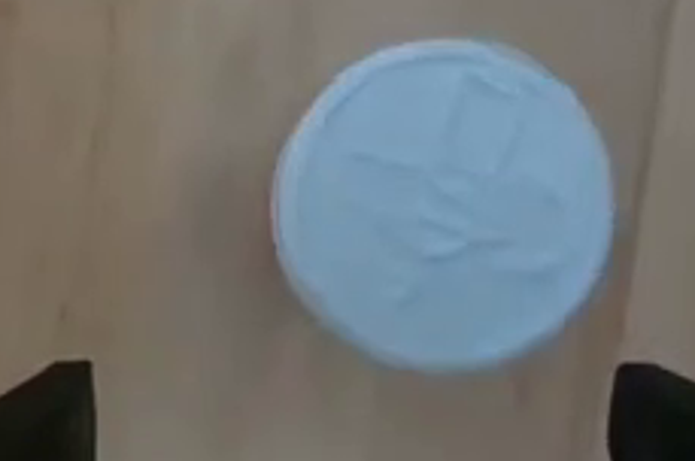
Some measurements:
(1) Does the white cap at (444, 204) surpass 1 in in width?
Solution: yes
